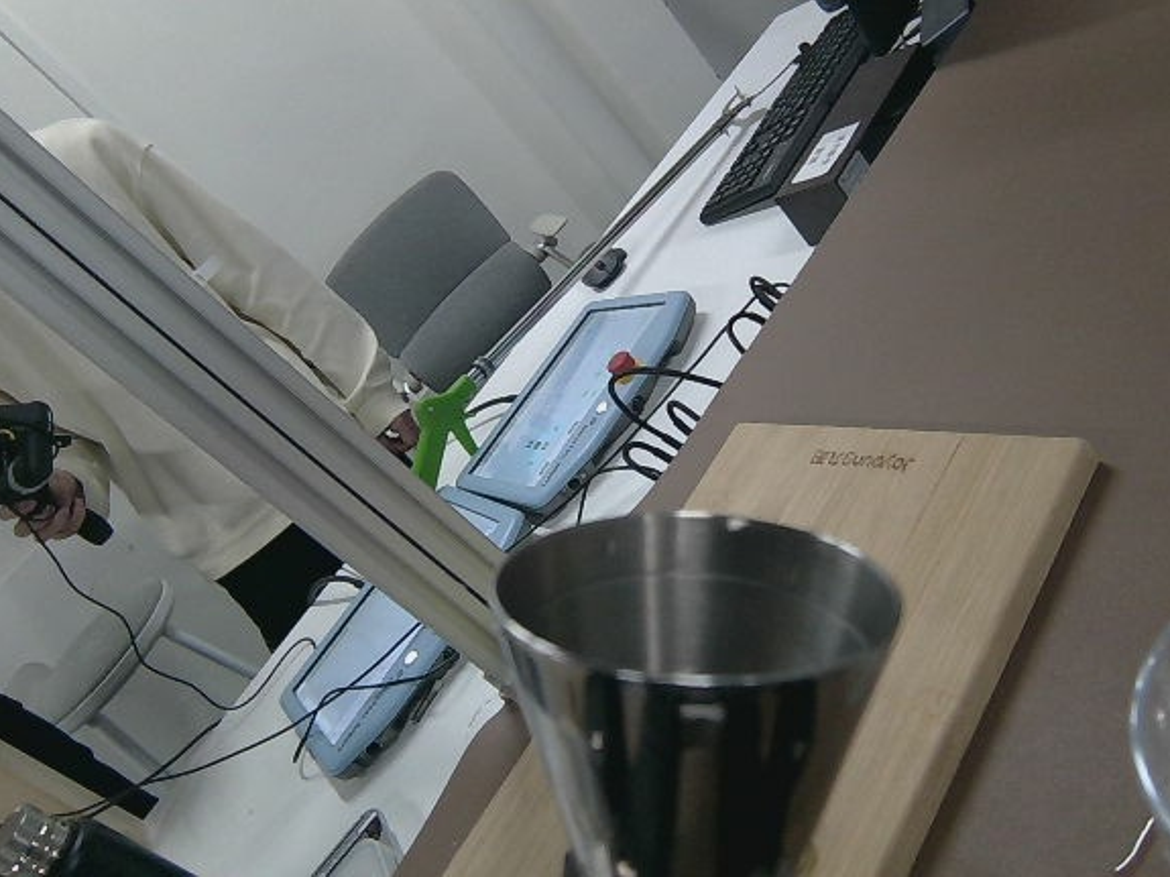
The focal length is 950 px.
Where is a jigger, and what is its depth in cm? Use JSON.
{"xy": [713, 705], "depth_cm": 18.5}
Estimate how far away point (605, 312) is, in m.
1.175
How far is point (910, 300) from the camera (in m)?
0.625
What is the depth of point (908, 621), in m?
0.425
